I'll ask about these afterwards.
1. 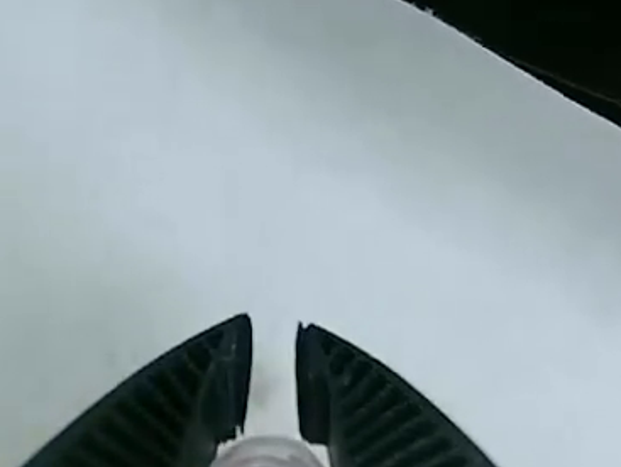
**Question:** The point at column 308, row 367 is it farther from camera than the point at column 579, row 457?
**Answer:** no

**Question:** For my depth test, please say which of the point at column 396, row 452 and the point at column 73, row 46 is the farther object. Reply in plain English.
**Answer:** It would be the point at column 73, row 46.

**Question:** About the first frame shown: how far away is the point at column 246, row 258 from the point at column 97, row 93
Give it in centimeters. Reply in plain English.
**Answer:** The distance is about 9.9 cm.

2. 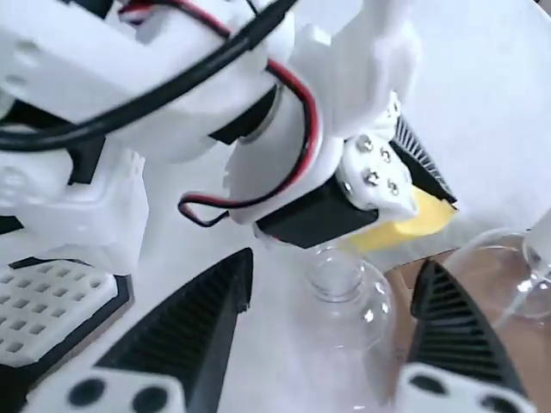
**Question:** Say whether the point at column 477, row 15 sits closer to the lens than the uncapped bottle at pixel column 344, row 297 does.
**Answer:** no

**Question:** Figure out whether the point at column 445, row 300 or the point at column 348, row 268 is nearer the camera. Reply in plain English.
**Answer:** The point at column 445, row 300 is the nearer one.

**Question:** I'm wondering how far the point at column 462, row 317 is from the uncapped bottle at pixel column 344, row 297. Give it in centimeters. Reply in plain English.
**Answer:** About 14.0 cm.

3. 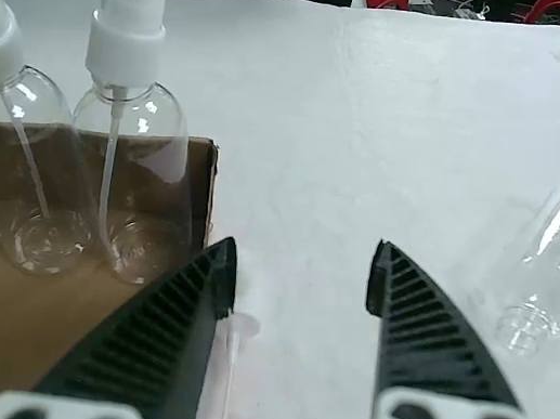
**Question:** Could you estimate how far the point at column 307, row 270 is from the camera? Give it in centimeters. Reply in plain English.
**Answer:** Maybe 25.0 cm.

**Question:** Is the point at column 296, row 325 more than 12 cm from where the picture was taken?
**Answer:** yes

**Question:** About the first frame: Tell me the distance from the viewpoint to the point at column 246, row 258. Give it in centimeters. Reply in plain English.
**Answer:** The camera is 27.9 cm from the point at column 246, row 258.

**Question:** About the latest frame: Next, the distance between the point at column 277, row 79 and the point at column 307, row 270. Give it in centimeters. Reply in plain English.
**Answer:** Straight line: 17.7 cm.

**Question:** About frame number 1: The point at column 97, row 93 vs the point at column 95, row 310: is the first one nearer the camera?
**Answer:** no

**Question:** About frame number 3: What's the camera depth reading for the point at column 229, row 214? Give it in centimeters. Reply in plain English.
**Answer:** The camera is 26.9 cm from the point at column 229, row 214.

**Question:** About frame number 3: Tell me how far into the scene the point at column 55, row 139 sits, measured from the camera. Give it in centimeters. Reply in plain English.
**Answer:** Roughly 16.9 cm.

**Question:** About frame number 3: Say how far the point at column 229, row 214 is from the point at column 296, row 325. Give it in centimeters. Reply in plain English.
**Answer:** That's roughly 7.5 cm.

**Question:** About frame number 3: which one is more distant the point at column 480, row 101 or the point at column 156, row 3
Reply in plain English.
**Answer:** That's the point at column 480, row 101.

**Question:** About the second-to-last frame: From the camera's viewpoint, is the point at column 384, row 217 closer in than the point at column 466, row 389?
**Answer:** no

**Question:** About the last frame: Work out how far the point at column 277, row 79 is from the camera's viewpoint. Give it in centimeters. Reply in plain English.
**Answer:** The camera is 37.0 cm from the point at column 277, row 79.

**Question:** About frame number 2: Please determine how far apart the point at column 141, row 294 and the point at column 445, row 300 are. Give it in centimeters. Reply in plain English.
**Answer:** Estimated: 16.4 cm.

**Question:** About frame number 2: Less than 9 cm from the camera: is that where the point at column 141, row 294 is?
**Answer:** no

